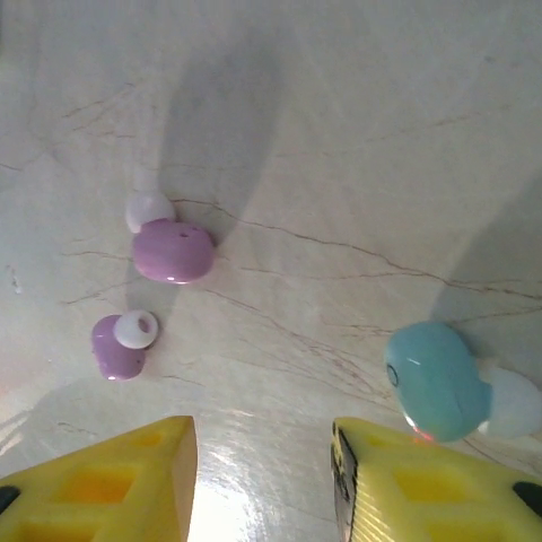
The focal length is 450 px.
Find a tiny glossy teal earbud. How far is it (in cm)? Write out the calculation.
Position in the image: (446, 400)
Opposite edges: (387, 349), (516, 435)
Size in pixels = √((516 − 387)² + (435 − 349)²) = 155 px
Actual size ≈ 2.9 cm
Depth = focal length × actual size / size in pixels = 450 × 2.9 / 155 = 8.4 cm
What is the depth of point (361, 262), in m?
0.09
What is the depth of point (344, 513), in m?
0.08
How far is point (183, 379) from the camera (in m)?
0.14
